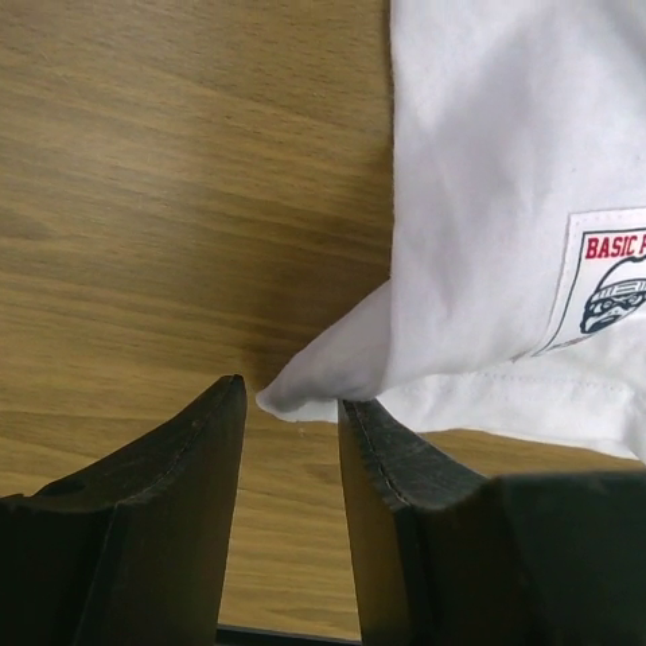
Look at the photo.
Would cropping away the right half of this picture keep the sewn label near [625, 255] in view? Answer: no
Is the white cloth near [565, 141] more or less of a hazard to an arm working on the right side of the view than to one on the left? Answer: more
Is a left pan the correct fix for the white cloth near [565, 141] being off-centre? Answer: no
